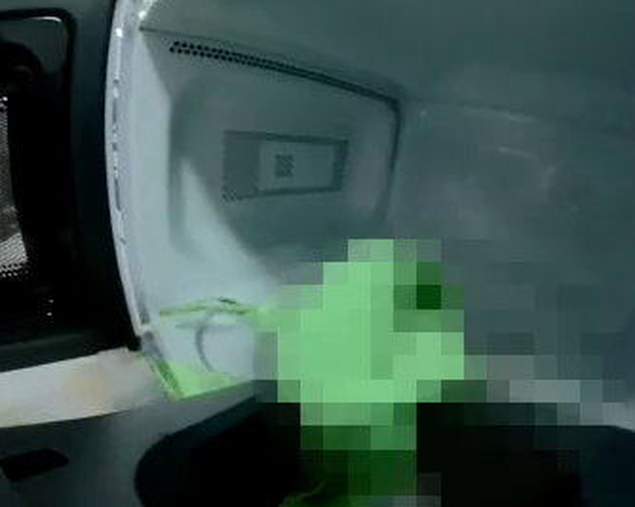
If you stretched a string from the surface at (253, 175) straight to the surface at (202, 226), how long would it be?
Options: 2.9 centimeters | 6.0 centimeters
6.0 centimeters
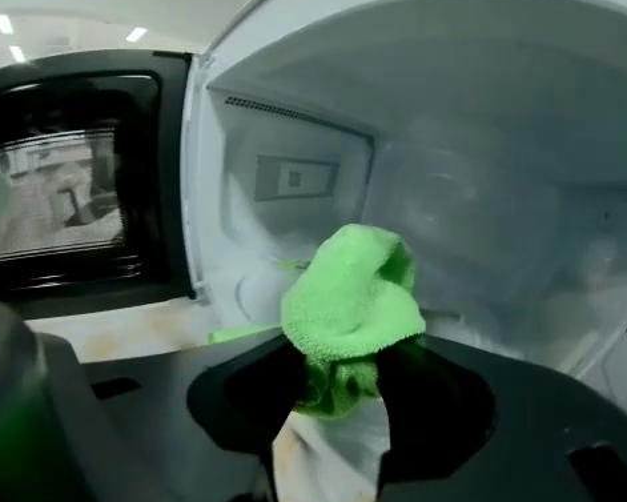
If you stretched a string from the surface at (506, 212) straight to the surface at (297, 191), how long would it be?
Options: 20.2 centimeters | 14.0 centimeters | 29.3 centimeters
29.3 centimeters
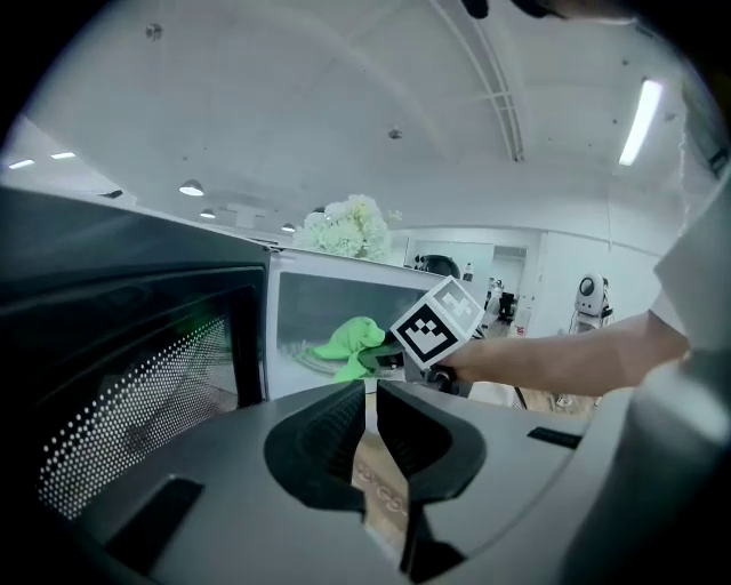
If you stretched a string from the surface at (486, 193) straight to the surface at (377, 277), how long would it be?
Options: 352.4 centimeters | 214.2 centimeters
352.4 centimeters
